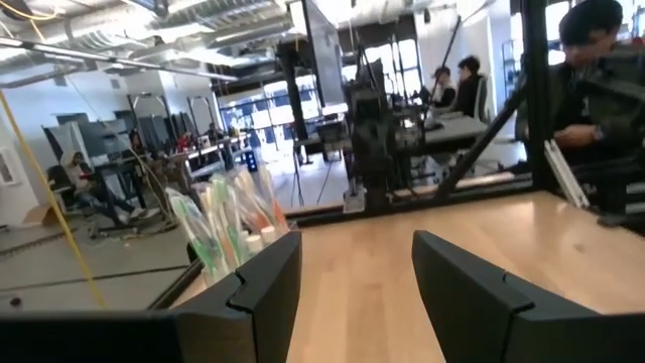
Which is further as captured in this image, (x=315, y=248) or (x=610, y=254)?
(x=315, y=248)

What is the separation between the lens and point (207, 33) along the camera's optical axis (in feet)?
16.31

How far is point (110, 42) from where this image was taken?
4507mm

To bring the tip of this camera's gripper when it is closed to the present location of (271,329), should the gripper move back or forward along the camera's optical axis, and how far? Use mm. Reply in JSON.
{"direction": "back", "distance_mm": 38}

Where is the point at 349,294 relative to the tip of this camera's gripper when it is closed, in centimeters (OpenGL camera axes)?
(2.5, -14.0, -36.1)

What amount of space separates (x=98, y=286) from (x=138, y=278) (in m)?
0.37

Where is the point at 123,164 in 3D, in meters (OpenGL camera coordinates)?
(-2.776, 0.275, -4.462)

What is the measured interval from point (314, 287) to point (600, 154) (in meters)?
0.81

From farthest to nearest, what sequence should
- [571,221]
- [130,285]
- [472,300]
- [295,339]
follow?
[130,285], [571,221], [295,339], [472,300]

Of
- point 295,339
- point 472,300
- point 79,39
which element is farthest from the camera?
point 79,39

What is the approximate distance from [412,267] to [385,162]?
0.17m

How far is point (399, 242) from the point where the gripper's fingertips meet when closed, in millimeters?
513

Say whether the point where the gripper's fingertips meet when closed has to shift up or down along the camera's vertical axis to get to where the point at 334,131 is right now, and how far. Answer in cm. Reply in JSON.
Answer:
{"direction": "up", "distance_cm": 11.4}

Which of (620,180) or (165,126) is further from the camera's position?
(165,126)

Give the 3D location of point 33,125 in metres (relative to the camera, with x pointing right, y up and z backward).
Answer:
(-4.269, 0.869, -4.733)

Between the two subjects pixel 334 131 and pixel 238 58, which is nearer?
pixel 334 131

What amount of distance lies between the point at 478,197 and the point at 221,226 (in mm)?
552

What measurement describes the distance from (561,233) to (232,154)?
194.74 inches

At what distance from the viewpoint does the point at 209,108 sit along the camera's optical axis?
5160 mm

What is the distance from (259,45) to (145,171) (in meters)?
2.64

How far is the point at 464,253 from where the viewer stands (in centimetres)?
8.6

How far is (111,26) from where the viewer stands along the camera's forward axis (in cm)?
414.0

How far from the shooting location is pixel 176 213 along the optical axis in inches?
17.84

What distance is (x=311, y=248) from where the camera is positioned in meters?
0.65

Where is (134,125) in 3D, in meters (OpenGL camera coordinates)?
(-2.752, 0.856, -4.682)

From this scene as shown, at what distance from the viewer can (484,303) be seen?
0.217 ft

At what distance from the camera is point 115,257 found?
3.52 m
